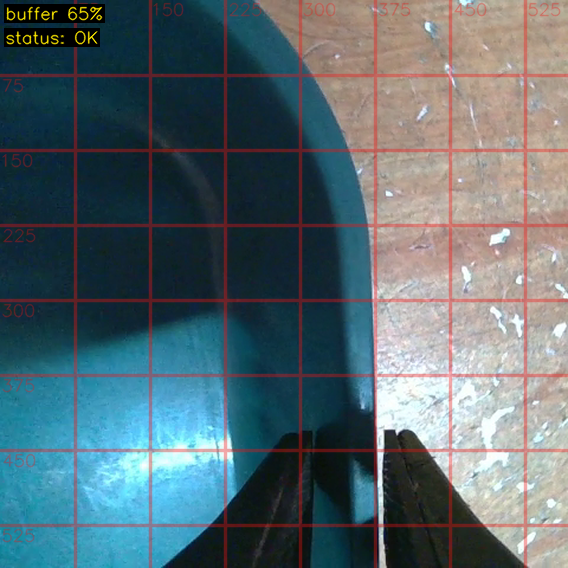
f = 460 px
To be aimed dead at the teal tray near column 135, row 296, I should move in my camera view up.
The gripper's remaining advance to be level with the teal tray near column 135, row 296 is 1.3 in.
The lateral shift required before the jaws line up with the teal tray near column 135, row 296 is 2.2 in left.
